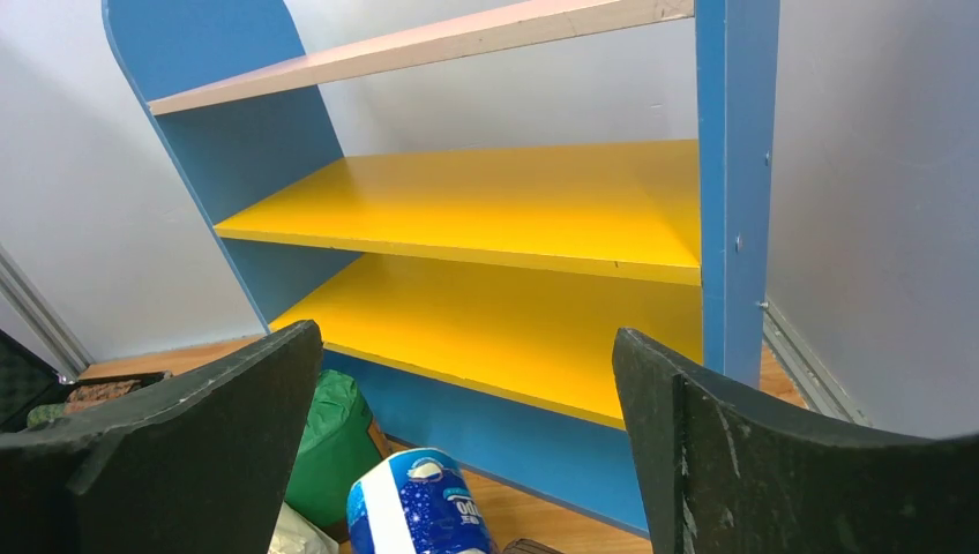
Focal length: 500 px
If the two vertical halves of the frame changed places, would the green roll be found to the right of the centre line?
Yes
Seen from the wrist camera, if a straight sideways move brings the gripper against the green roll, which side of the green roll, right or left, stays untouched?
Left
